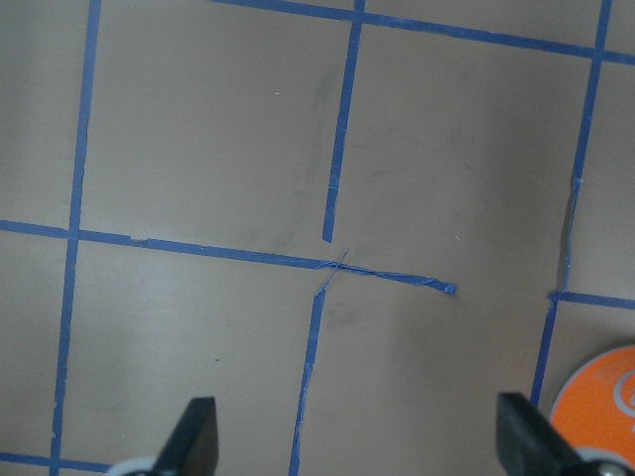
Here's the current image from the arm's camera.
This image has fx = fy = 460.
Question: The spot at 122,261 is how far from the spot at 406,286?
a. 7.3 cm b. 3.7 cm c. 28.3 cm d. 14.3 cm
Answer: c

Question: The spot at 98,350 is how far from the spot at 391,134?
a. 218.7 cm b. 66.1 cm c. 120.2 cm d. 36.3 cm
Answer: d

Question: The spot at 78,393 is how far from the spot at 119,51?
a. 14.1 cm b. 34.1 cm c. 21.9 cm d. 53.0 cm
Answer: b

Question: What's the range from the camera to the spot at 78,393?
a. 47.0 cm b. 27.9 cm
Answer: a

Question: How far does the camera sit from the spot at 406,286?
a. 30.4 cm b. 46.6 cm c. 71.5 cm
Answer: b

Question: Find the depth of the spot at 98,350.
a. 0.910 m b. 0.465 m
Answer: b

